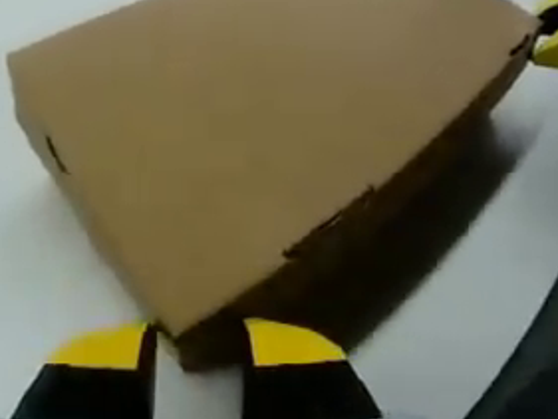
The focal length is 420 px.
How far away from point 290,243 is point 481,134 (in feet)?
0.782

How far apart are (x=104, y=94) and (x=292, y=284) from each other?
0.099m

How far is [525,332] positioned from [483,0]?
8.21 inches

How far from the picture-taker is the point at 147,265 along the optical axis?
0.114 meters

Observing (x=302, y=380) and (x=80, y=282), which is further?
(x=80, y=282)

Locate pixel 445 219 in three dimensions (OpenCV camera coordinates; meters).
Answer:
(0.105, 0.009, 0.250)

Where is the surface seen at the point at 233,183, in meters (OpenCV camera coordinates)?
(-0.014, -0.008, 0.132)

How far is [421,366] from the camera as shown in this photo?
0.199 m

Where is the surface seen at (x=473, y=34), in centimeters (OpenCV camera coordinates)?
(11.5, -9.2, 20.6)

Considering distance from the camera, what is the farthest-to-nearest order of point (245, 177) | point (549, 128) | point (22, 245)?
point (549, 128) > point (22, 245) > point (245, 177)

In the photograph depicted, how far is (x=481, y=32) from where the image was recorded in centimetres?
20.9

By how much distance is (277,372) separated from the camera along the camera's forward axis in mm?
91

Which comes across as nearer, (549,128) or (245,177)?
(245,177)

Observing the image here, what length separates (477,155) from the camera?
28.3 centimetres

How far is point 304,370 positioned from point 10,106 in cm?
28.5

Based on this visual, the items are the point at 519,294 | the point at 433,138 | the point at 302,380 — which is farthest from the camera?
the point at 519,294

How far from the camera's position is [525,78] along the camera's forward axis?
0.347 meters

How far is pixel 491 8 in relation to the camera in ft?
0.755

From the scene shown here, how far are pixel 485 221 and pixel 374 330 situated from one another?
0.355ft

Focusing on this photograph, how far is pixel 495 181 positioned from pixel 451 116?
0.137 metres

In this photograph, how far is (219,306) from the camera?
0.112m

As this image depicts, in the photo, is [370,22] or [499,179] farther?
[499,179]

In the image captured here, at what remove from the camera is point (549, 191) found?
0.273 meters
